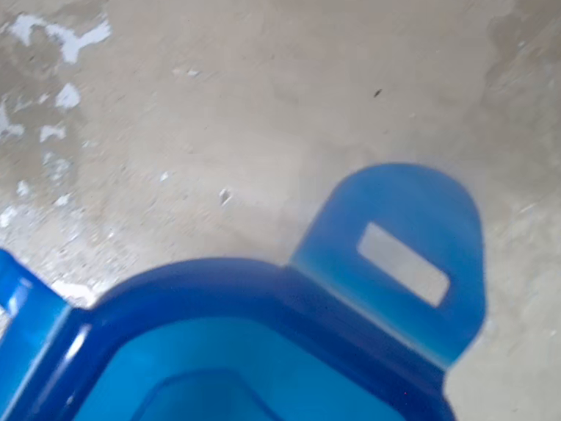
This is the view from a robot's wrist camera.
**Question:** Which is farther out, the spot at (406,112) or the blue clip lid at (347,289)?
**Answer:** spot at (406,112)

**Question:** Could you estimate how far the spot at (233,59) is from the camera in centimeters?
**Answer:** 28.4

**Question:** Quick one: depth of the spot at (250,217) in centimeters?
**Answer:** 28.8

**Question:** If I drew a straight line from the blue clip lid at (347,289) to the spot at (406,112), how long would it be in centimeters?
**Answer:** 21.7

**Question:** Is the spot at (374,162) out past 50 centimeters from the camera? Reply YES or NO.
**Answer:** NO.

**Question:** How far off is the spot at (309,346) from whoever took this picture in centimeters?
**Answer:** 8.4

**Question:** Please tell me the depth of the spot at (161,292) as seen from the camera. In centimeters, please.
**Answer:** 8.0

